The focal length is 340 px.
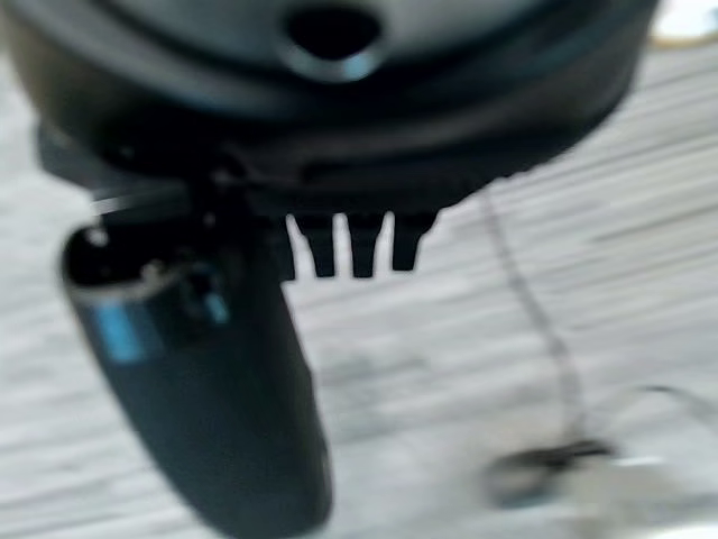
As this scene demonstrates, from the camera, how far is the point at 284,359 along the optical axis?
0.07 meters

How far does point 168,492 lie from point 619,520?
0.64 metres

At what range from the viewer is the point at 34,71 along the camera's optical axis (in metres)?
0.04

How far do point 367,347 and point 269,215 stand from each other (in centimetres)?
48.1

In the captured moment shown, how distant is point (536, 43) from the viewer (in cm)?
4.2

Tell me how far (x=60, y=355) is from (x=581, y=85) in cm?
93.6

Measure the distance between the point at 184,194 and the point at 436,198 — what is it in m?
0.04

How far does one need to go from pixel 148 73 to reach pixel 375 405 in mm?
514

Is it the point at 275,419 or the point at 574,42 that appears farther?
the point at 275,419

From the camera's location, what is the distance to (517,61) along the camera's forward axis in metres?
0.04

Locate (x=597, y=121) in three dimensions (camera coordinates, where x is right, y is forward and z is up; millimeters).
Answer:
(37, 53, 25)

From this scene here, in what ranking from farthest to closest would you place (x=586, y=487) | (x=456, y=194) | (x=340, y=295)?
(x=340, y=295) → (x=586, y=487) → (x=456, y=194)

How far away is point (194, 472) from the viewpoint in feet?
0.21

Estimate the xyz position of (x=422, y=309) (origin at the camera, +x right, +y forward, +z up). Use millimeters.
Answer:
(101, 530, -44)

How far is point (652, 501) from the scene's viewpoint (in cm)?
38.3

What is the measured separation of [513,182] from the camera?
0.54 metres

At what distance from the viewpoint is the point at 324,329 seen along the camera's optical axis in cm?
56.0

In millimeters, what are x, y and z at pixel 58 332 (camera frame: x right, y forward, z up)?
(-633, 715, -110)

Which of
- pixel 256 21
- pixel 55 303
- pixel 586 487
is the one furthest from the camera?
pixel 55 303

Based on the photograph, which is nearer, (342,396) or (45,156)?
(45,156)

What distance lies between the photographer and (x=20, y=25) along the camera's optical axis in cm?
3.9

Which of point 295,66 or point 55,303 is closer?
point 295,66

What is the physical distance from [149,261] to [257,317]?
21 millimetres
